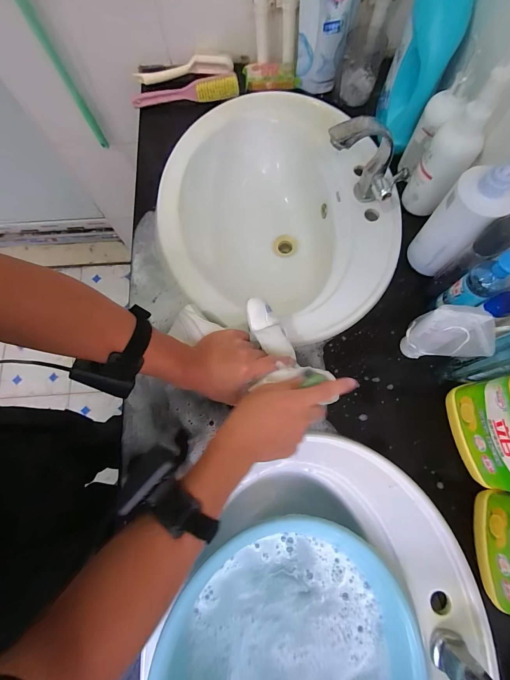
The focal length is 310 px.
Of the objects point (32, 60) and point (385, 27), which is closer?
point (385, 27)

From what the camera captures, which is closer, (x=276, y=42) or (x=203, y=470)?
(x=203, y=470)

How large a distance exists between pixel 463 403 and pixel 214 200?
23.57 inches

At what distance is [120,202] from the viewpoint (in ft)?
3.92

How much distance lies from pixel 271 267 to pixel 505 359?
1.600 feet

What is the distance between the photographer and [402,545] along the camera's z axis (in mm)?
418

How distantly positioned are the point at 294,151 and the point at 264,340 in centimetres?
44.2

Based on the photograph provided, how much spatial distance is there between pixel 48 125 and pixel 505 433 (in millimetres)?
1346

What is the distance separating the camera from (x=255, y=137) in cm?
65.7

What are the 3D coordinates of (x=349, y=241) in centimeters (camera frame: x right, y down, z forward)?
(18.4, -18.7, 59.4)

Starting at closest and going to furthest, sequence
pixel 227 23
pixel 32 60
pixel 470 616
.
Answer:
pixel 470 616, pixel 227 23, pixel 32 60

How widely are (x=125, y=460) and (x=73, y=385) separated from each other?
1017 mm

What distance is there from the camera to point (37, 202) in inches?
53.83

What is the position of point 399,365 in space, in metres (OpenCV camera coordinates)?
(0.244, 0.045, 0.503)

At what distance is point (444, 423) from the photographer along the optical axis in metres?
0.47

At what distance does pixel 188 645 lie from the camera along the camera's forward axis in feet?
1.33

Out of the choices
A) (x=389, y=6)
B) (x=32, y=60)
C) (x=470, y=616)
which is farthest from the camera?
(x=32, y=60)

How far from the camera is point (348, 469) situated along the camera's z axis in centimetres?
45.5

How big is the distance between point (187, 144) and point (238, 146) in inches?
4.06

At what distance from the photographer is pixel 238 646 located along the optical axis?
406mm

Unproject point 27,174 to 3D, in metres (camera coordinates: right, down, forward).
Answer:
(-0.894, -0.646, 1.281)

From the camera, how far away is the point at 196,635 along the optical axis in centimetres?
41.2

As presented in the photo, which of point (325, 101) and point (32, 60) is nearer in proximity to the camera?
point (325, 101)
